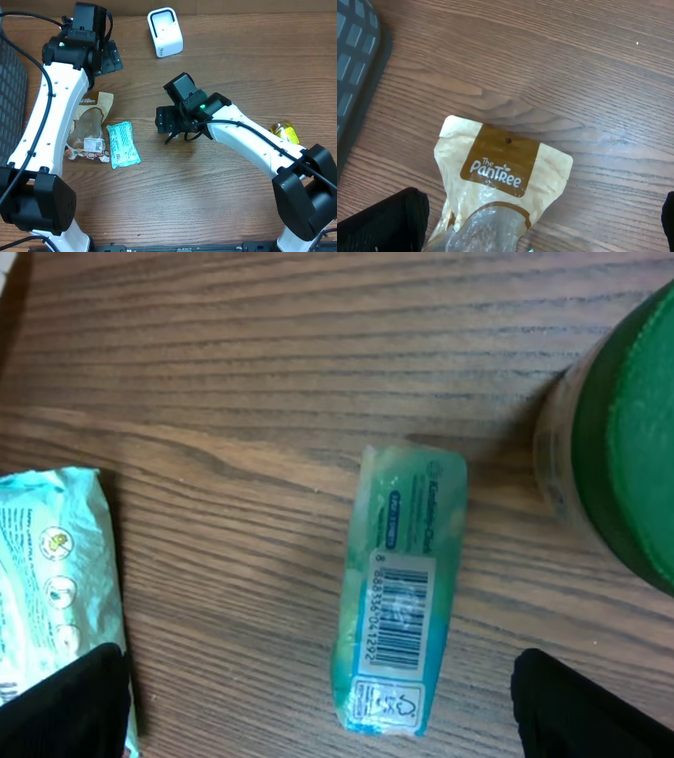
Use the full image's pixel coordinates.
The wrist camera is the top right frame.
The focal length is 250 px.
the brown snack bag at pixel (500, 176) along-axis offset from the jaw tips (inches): 5
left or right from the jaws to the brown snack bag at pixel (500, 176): left
